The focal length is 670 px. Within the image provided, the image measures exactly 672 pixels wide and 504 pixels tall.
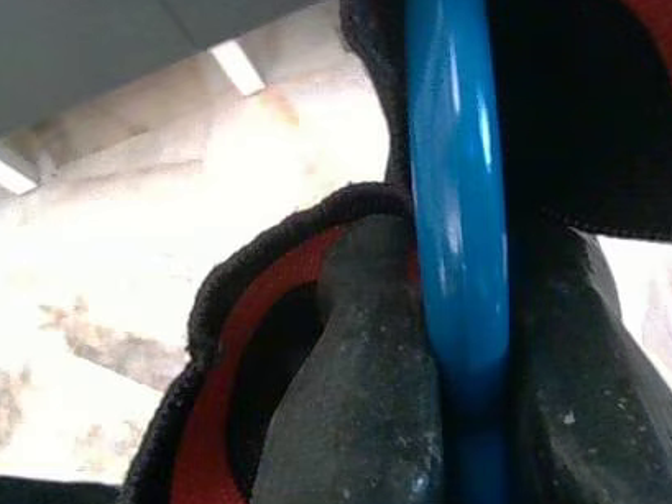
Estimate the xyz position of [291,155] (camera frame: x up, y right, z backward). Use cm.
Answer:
(14.1, -6.2, -98.0)

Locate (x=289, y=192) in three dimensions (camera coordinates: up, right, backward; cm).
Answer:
(8.4, -6.2, -95.8)

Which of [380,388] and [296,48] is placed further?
[296,48]

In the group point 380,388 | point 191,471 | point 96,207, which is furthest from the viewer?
point 96,207

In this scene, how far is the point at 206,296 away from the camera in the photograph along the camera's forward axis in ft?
0.292

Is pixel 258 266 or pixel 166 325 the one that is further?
pixel 166 325

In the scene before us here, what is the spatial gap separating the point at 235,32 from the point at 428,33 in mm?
807

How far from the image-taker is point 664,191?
2.68 inches

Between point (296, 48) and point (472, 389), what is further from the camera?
point (296, 48)

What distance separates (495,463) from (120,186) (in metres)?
1.053

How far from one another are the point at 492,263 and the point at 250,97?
3.350 ft

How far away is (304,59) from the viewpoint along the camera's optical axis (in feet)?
3.410

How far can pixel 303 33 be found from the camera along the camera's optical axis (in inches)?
41.68

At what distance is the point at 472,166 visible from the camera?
62 millimetres

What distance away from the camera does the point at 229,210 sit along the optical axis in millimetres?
978

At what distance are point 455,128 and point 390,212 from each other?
0.079ft

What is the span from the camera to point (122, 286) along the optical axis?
3.231 feet

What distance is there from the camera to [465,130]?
63 mm

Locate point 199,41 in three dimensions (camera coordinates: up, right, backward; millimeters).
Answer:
(257, -164, -827)

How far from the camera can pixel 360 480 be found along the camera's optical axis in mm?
53

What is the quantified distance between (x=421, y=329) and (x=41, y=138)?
1178 millimetres

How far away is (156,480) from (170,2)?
771 millimetres

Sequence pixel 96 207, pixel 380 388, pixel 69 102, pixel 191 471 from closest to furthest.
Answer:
1. pixel 380 388
2. pixel 191 471
3. pixel 69 102
4. pixel 96 207
